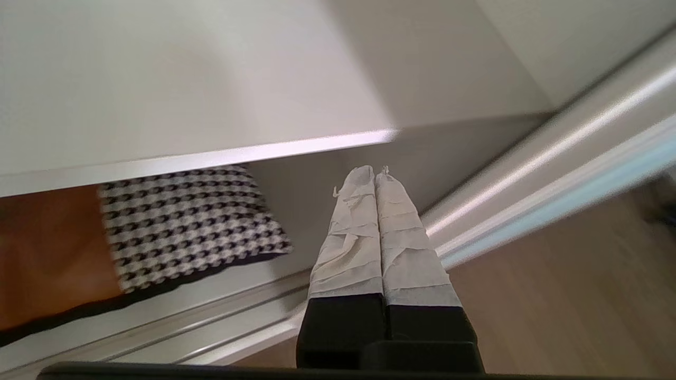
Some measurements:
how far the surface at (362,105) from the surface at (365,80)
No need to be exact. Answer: 3 cm
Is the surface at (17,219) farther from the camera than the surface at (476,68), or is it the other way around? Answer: the surface at (17,219)
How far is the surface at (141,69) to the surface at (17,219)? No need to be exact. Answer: 39 cm
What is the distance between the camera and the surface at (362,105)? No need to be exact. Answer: 28 cm
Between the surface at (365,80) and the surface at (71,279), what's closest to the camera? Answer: the surface at (365,80)
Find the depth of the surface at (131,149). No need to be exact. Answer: 19 cm
